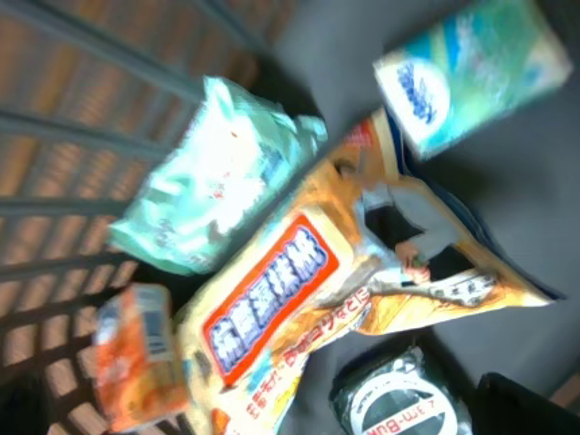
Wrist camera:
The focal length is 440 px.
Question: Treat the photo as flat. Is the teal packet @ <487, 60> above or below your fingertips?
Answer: Above.

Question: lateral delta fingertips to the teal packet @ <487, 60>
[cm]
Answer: 10.7 cm to the right.

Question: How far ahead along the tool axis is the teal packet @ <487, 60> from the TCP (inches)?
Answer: 5.7 in.

